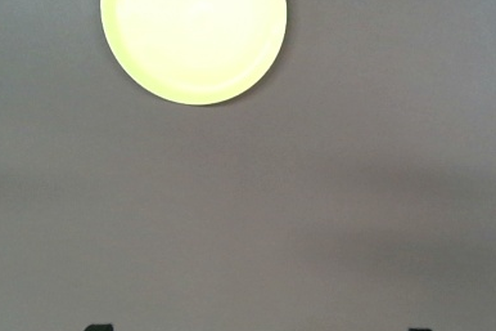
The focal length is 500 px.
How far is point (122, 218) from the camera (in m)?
0.559
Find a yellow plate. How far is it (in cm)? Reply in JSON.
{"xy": [193, 9], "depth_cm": 50.9}
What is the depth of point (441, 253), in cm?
58.7
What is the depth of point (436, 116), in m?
0.551
